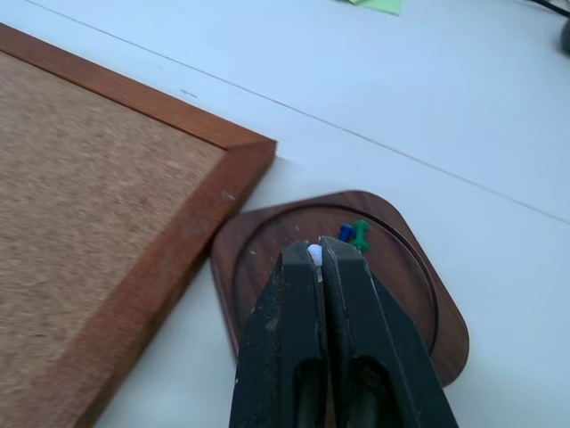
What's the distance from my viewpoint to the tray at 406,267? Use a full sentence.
The tray at 406,267 sits 5.7 in from the camera.
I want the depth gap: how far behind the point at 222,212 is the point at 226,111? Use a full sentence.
Along the optical axis, the point at 226,111 is offset behind the point at 222,212 by 2.1 in.
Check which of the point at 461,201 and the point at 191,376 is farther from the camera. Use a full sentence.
Of the point at 461,201 and the point at 191,376, the one sitting further away is the point at 461,201.
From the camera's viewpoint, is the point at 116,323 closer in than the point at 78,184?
Yes.
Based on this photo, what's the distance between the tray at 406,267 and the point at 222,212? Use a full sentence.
The segment joining the tray at 406,267 and the point at 222,212 has a length of 3.2 in.
